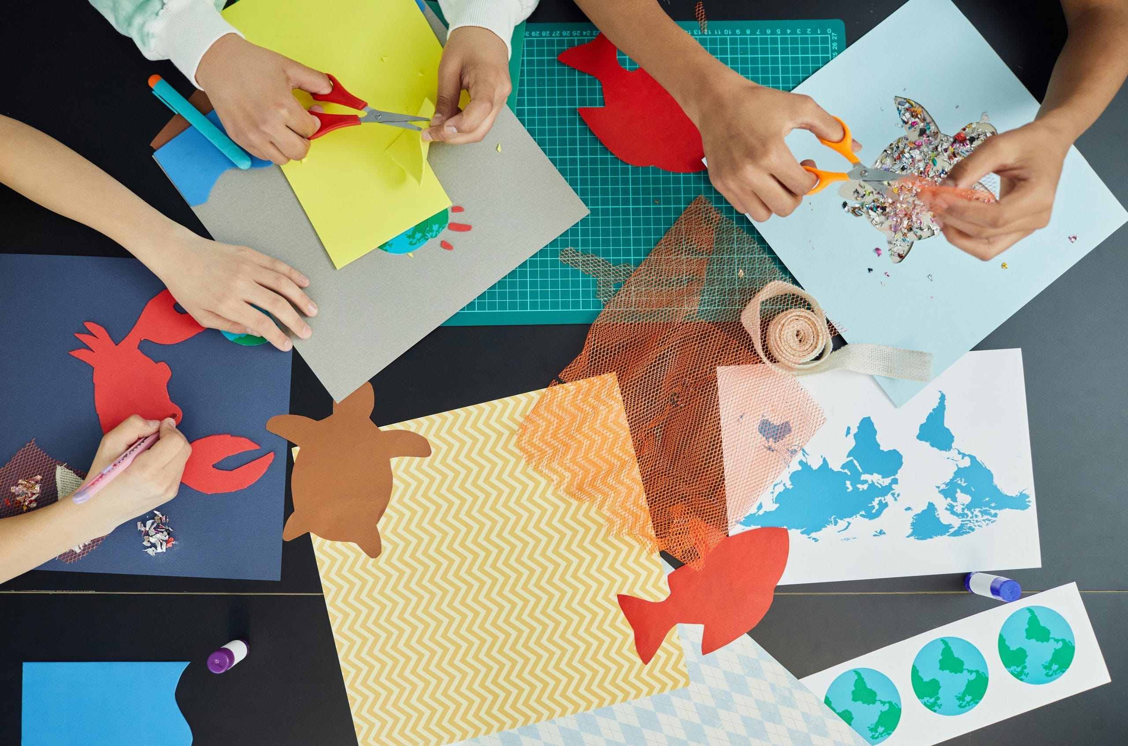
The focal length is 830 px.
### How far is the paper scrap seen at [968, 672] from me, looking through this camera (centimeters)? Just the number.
75.4

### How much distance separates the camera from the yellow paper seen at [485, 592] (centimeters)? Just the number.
75.8

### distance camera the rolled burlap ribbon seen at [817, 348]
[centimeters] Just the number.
74.1

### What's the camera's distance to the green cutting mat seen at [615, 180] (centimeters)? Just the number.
77.6

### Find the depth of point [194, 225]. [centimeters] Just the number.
76.1

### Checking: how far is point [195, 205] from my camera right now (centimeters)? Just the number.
75.9

